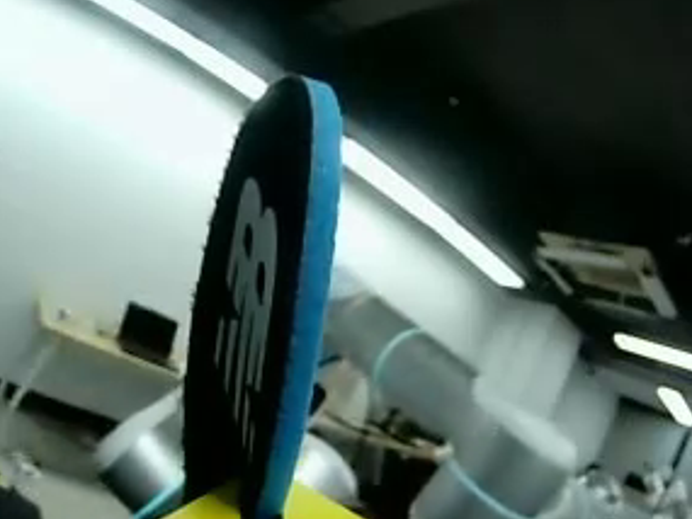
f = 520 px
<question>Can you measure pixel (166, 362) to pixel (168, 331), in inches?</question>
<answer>9.2 inches</answer>
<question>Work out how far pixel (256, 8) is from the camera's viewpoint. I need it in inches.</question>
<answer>113.8 inches</answer>
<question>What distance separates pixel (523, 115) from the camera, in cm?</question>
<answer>344.7 centimeters</answer>
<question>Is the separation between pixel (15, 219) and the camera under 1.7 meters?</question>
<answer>Nope</answer>
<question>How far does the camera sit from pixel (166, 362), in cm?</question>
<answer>270.2 centimeters</answer>
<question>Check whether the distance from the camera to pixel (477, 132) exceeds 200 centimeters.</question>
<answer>Yep</answer>
